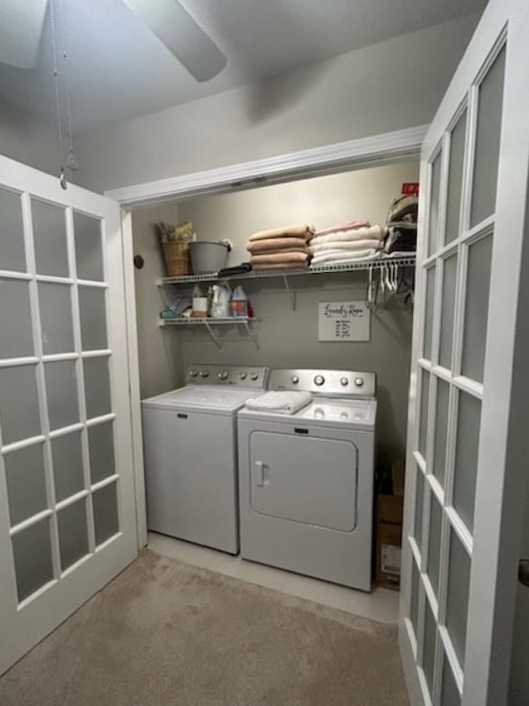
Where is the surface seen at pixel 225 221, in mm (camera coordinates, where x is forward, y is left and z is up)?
(2549, 303, 1013)

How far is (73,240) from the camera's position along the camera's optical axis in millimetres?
1549

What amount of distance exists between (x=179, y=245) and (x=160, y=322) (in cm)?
58

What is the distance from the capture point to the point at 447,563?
2.95 ft

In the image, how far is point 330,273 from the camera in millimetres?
2272

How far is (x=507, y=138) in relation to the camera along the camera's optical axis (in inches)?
24.4

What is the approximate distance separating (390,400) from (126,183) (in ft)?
6.86

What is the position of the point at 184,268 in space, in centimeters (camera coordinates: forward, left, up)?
(242, 60, 62)

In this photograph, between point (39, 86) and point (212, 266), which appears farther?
point (212, 266)

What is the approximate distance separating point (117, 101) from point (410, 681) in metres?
2.82

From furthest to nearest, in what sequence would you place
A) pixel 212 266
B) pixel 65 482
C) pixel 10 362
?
1. pixel 212 266
2. pixel 65 482
3. pixel 10 362

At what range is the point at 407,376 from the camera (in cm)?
219

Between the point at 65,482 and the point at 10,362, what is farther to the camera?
the point at 65,482

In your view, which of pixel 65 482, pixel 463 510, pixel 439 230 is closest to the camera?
pixel 463 510

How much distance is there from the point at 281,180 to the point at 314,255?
573 mm

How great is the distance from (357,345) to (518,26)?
1.78 meters

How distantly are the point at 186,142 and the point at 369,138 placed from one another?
90 cm

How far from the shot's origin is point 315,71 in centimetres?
141

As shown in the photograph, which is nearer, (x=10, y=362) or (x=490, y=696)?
(x=490, y=696)

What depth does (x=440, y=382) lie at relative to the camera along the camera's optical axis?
103cm

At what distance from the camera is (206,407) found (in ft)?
6.26

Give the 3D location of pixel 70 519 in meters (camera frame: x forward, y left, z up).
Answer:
(1.55, 0.95, -0.82)

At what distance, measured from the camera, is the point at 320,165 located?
145 centimetres
